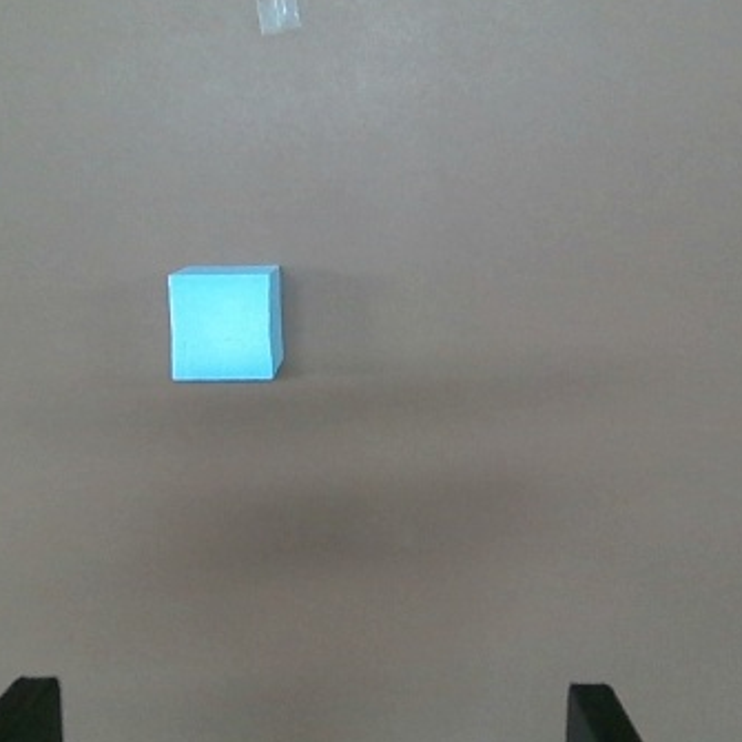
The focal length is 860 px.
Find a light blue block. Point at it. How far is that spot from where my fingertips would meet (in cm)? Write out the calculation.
Where the fingertips would meet: pixel (318, 699), depth ≈ 16.4 cm
Light blue block: pixel (224, 308), depth ≈ 48.3 cm
Forward = object depth - fingertip depth = 48.3 - 16.4 = 31.9 cm
Right of the fingertips ≈ -7.2 cm
Down from the fingertips ≈ -9.9 cm
Distance = sqrt(forward^2 + right^2 + down^2) = sqrt(31.9^2 + (-7.2)^2 + (-9.9)^2) = 34.2 cm
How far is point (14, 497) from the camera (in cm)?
57.0
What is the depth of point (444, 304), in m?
0.544
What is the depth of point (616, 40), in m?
0.506
